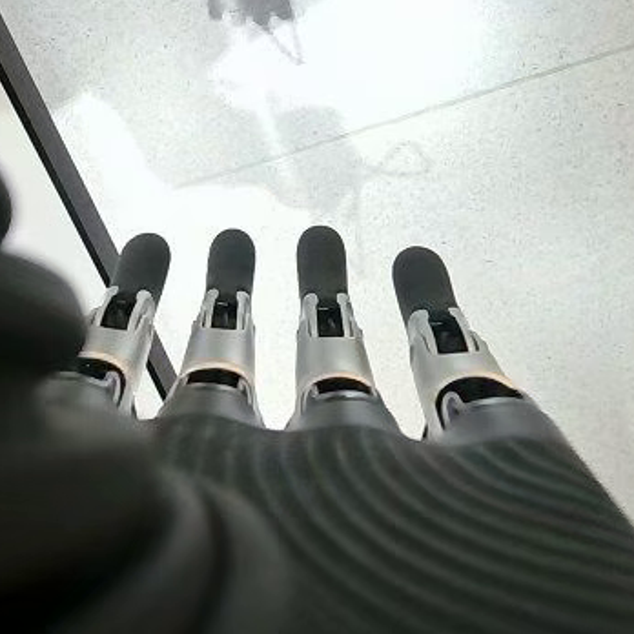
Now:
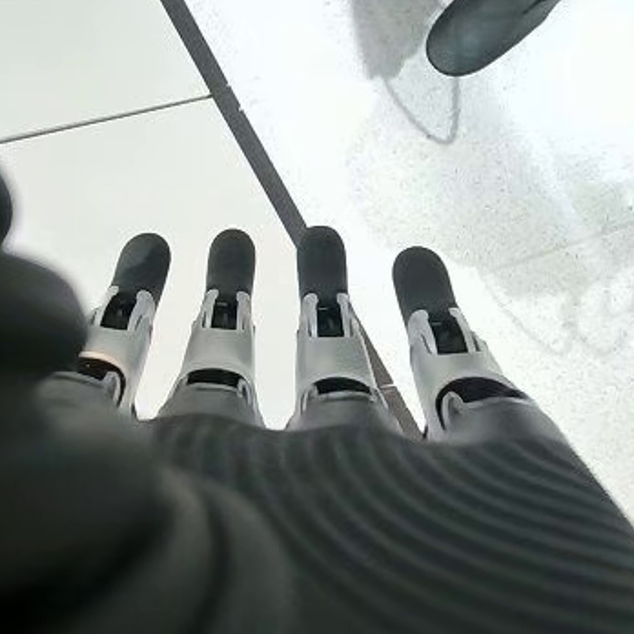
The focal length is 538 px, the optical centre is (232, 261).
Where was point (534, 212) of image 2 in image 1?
[248, 129]
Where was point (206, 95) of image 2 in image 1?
out of view
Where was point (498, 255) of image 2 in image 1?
[219, 164]
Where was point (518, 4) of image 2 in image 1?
out of view
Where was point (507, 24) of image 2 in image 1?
out of view
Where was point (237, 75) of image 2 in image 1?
out of view
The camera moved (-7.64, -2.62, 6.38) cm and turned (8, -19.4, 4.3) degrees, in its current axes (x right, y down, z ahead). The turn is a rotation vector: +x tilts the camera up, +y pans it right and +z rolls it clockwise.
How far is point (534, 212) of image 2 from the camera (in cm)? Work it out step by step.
Match in image 1: (248, 129)
Lens distortion: small
Without the rotation = (248, 129) rotated by (-8, 19.4, -4.3) degrees = (429, 193)
Parallax in x = 429 - 534 = -105 px
Pixels from centre = 429 - 232 = 197 px
Depth = (focal length * move right - pixels from centre * move ahead) / parallax = (538 * (-7.64) - 197 * 6.38) / (-105) = (-4110.32 - 1256.86) / (-105) = -5367.18 / (-105) = 51.1 cm
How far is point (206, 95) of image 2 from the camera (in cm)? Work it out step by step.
Match in image 1: out of view, so can't triangulate
Depth: about 49.9 cm
